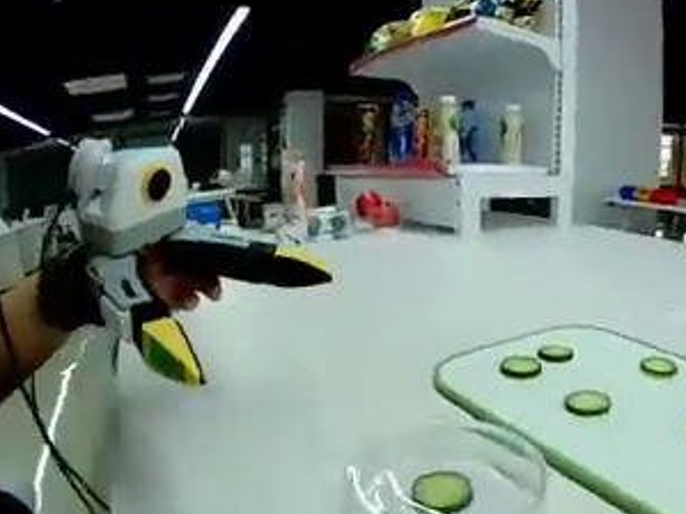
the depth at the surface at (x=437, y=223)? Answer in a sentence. Relative to the camera, the surface at (x=437, y=223) sits at a depth of 1.17 meters.
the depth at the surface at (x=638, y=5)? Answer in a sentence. Relative to the camera, the surface at (x=638, y=5) sits at a depth of 2.79 meters.
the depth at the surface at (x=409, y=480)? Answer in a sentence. Relative to the camera, the surface at (x=409, y=480) sits at a depth of 0.24 meters.
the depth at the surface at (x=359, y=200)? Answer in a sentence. Relative to the camera, the surface at (x=359, y=200) sits at a depth of 1.21 meters.
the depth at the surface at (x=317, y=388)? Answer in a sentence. Relative to the camera, the surface at (x=317, y=388) sits at a depth of 0.37 meters.
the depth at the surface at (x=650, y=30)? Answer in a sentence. Relative to the camera, the surface at (x=650, y=30) sits at a depth of 2.87 meters.
